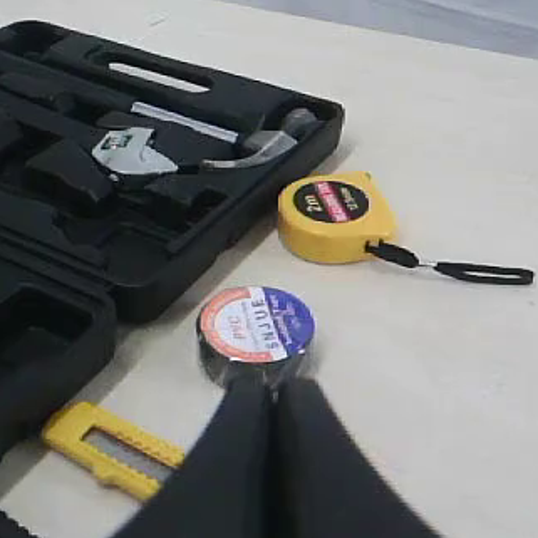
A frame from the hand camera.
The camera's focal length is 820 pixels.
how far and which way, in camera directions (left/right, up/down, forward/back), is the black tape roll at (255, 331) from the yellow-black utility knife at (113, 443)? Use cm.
6 to the right; 4 up; 3 forward
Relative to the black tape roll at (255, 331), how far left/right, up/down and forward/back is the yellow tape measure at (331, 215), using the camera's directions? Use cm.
4 to the right; 5 up; 8 forward
